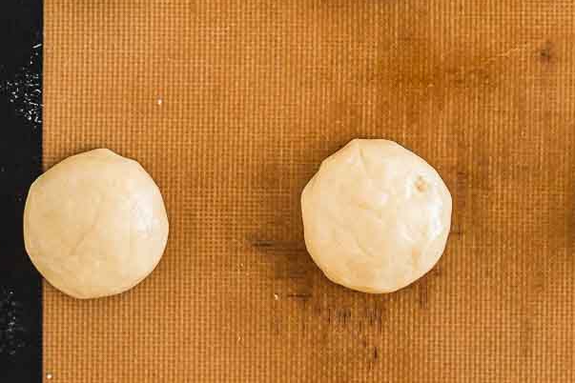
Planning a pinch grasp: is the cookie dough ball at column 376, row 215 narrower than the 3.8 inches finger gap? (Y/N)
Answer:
Y
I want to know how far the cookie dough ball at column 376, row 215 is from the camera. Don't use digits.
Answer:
twenty-four inches
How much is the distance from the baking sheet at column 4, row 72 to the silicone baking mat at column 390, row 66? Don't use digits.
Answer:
five inches
